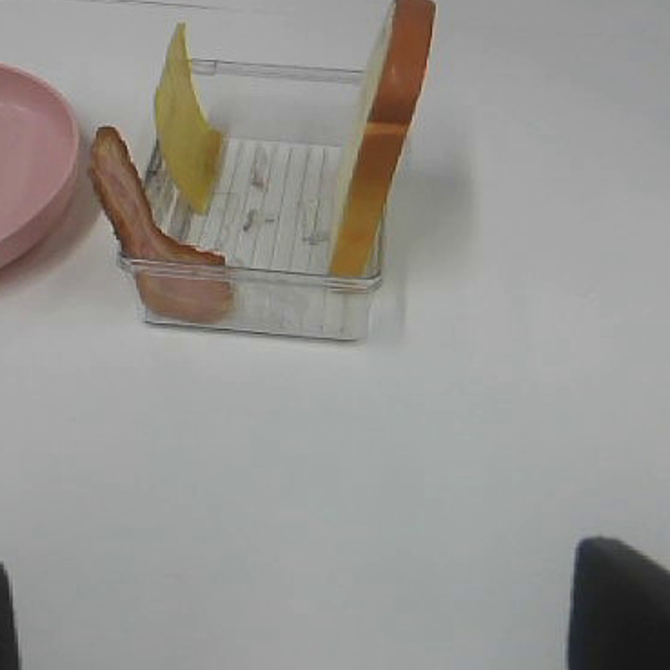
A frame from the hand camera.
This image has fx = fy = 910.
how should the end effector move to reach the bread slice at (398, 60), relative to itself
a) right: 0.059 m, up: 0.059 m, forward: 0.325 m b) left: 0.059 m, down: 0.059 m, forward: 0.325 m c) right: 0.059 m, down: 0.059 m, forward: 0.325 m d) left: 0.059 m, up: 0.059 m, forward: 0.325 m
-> a)
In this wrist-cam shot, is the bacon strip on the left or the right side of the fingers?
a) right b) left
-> b)
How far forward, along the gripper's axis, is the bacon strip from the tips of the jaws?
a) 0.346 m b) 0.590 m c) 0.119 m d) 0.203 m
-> a)
